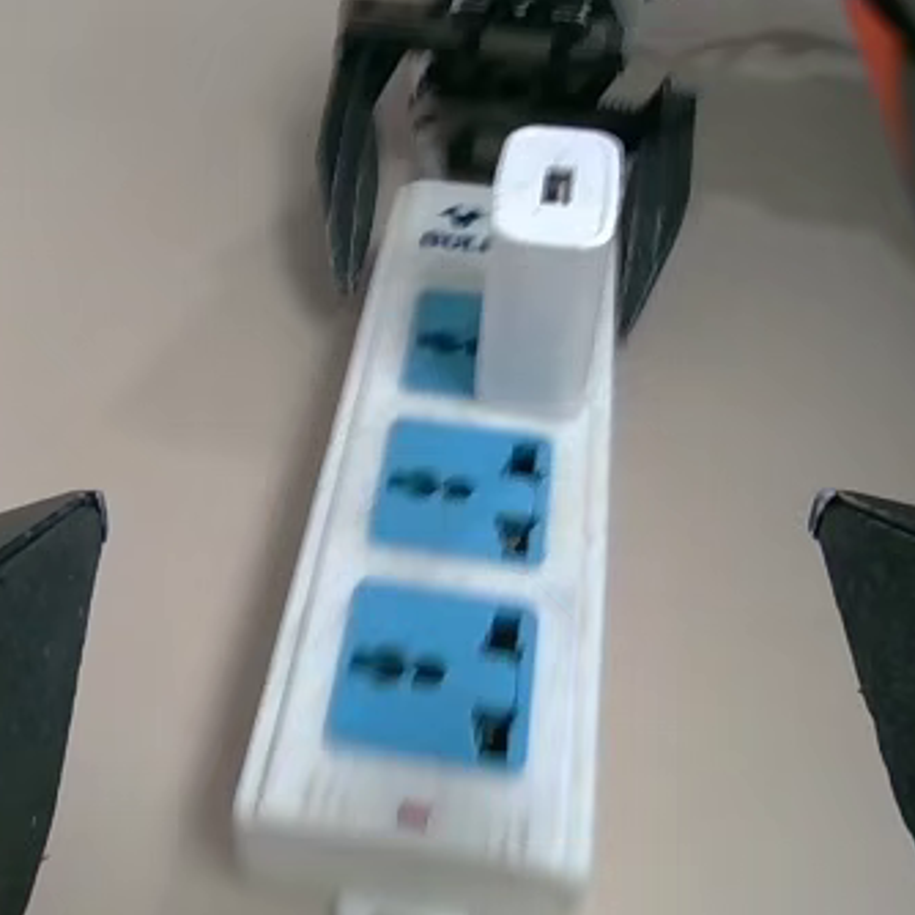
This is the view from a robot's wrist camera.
Prompt: Would you mind estimating how wide the white charger near (557, 184) is?
(A) 44 mm
(B) 22 mm
Response: B

Prompt: How much length does the white charger near (557, 184) have?
(A) 36 mm
(B) 55 mm
Response: B

Prompt: So which is further, the power strip near (417, 784) or the white charger near (557, 184)?
(A) the power strip
(B) the white charger
Response: B

